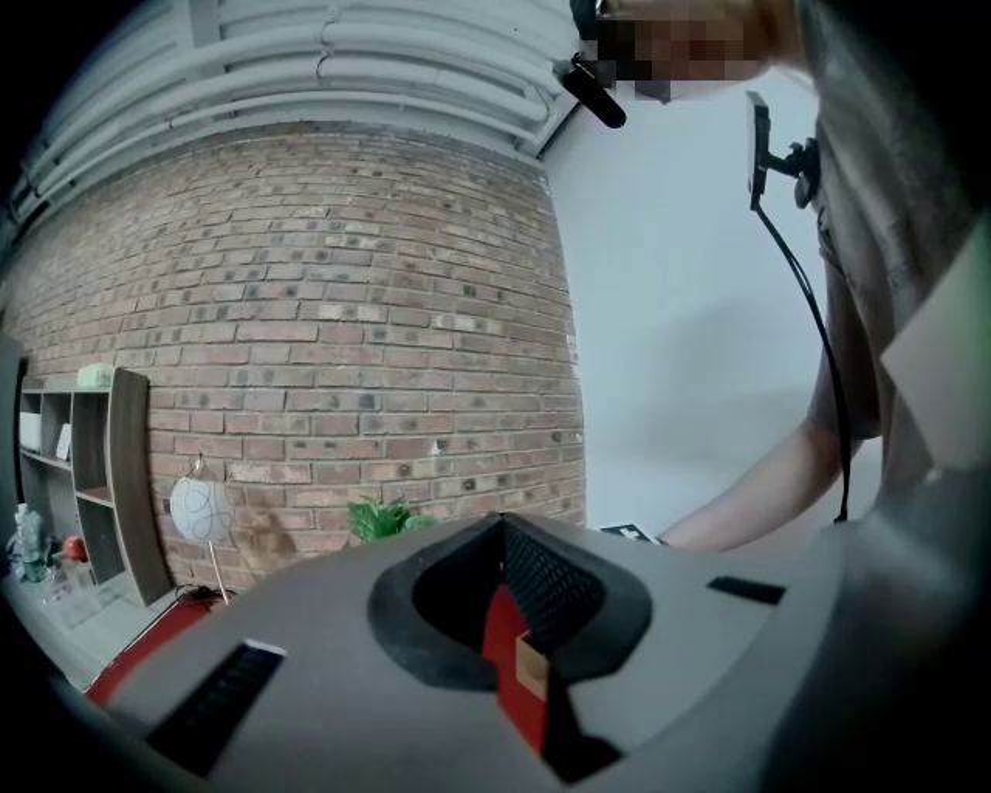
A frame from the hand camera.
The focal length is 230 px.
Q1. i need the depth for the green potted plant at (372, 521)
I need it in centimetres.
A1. The camera is 39.6 centimetres from the green potted plant at (372, 521).

